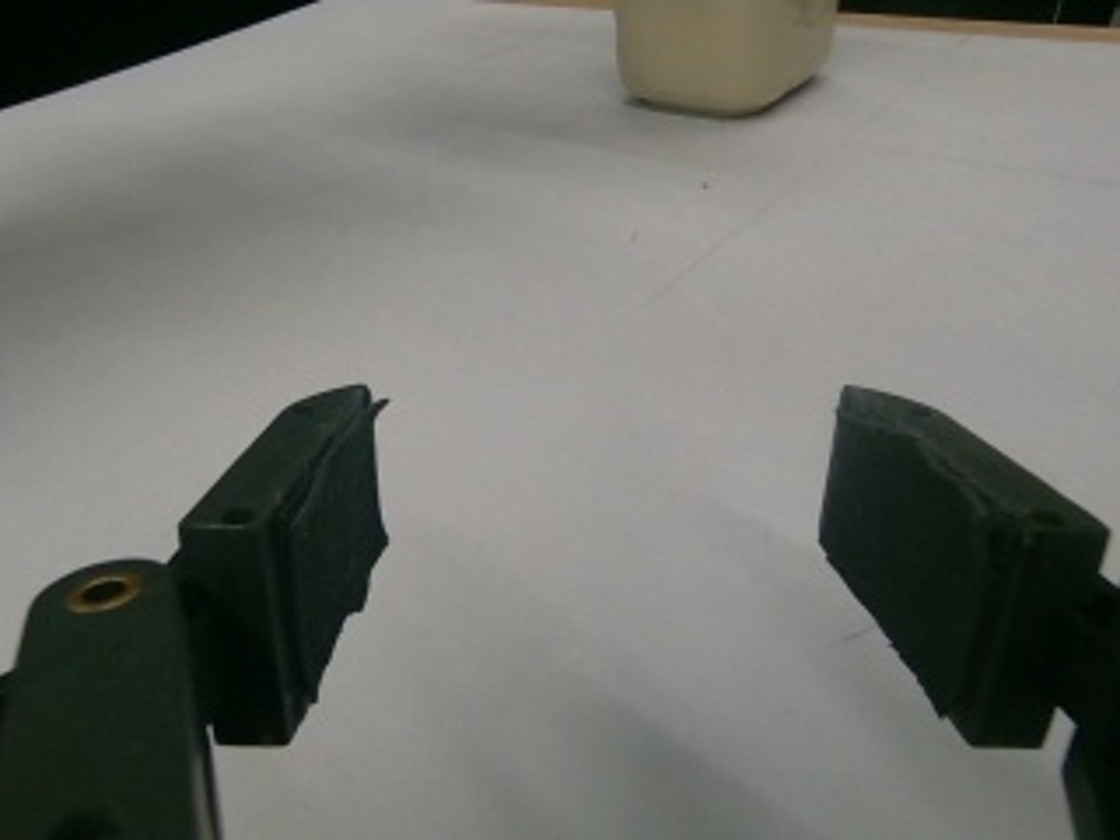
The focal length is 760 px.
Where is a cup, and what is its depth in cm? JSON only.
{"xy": [719, 54], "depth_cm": 31.1}
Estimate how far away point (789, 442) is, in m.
0.18
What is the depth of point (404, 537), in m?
0.17
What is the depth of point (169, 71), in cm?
51.4
